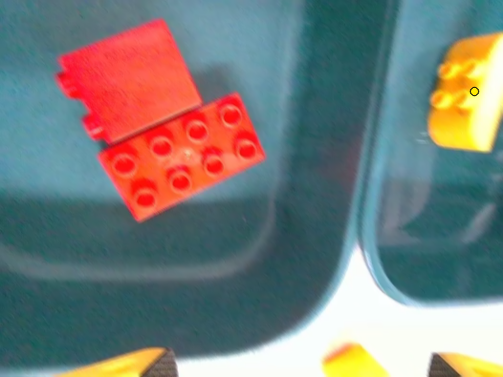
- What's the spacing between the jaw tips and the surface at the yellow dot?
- 7.0 inches
